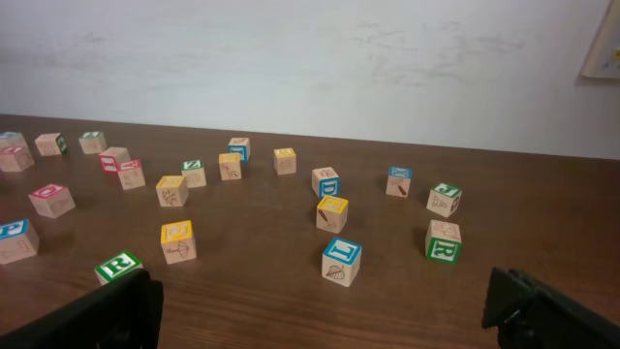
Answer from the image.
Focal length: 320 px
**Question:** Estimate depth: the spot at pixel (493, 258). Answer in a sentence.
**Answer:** The z-distance from the camera to the spot at pixel (493, 258) is 34.5 cm.

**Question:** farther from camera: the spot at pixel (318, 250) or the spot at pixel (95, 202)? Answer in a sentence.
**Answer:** Between the spot at pixel (318, 250) and the spot at pixel (95, 202), the object deeper in the scene is the spot at pixel (95, 202).

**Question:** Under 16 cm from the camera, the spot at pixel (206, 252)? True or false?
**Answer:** False.

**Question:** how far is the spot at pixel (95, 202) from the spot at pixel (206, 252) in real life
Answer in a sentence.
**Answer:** A straight line from the spot at pixel (206, 252) to the spot at pixel (95, 202) would be 20.4 cm long.

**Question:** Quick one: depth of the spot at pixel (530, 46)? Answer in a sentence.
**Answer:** The z-distance from the camera to the spot at pixel (530, 46) is 49.8 cm.

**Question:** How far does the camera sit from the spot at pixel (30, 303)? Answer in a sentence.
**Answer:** Looking through the camera, the spot at pixel (30, 303) is about 28.6 cm away.

